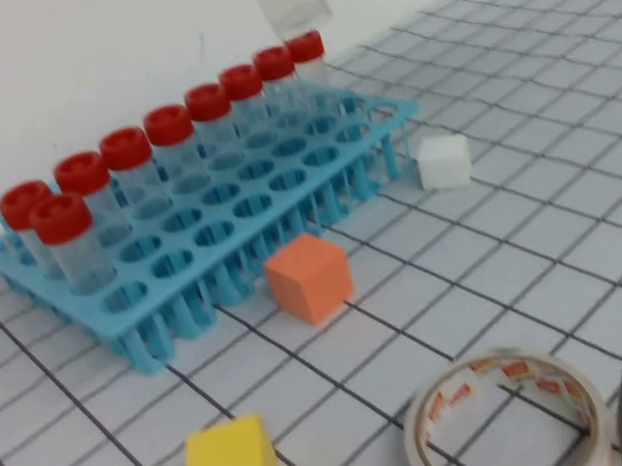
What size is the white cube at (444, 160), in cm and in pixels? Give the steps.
Real span ≈ 3.7 cm
Edges: (418, 163), (470, 159)
Span in the image = sqrt((470 - 418)^2 + (163 - 159)^2) = 52 px
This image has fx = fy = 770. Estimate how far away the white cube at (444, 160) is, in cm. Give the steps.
Depth = focal length * real span / span in the image = 770 * 3.7 / 52 = 54.8 cm
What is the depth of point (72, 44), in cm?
65.0
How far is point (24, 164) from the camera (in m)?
0.65
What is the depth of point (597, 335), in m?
0.41
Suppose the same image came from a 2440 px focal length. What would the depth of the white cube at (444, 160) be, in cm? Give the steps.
Depth = focal length * real span / span in the image = 2440 * 3.7 / 52 = 173.6 cm
